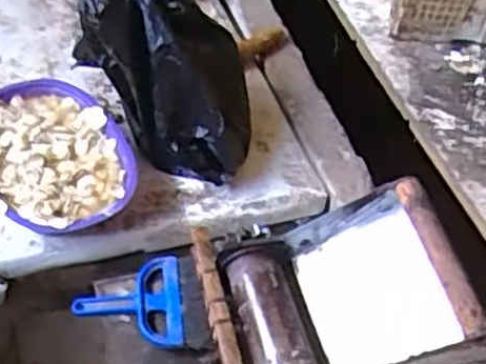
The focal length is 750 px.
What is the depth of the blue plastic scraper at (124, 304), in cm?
99.1
